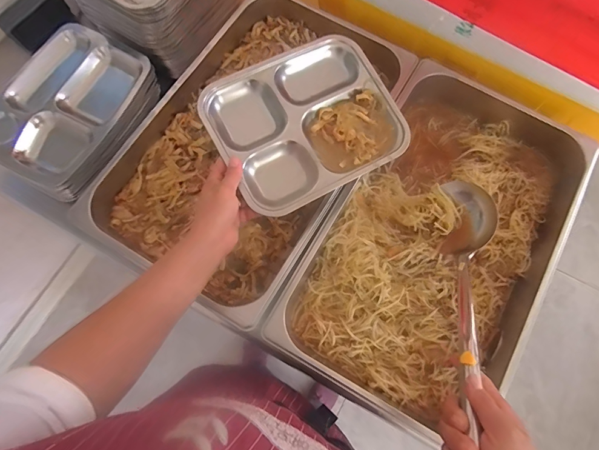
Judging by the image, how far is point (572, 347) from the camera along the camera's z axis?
1304mm

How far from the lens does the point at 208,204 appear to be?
432 mm

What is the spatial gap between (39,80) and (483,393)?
0.838m

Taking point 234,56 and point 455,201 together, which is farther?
point 234,56

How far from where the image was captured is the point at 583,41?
0.476m

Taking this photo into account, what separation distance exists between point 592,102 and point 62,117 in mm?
892

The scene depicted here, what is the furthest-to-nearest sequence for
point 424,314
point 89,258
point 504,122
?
point 89,258, point 504,122, point 424,314

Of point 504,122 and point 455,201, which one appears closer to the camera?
point 455,201

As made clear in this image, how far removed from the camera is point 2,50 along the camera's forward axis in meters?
0.835

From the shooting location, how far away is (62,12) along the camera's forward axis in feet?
2.759

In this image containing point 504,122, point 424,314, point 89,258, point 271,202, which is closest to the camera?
point 271,202

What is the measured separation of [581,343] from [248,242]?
1.406 meters

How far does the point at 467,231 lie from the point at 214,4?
64.4 centimetres

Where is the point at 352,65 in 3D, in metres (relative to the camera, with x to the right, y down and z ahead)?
(0.078, -0.232, 0.527)

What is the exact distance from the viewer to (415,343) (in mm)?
538

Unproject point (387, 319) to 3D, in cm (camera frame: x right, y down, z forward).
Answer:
(13.5, 14.4, 54.8)

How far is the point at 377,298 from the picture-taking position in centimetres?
54.3

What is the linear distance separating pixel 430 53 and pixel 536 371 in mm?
1337

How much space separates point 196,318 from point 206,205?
97.4 cm

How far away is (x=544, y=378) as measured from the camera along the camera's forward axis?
1.329m

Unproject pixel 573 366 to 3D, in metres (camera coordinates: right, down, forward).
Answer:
(1.008, 0.516, 1.272)

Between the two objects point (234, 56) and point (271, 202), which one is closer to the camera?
point (271, 202)

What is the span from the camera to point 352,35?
2.172 feet
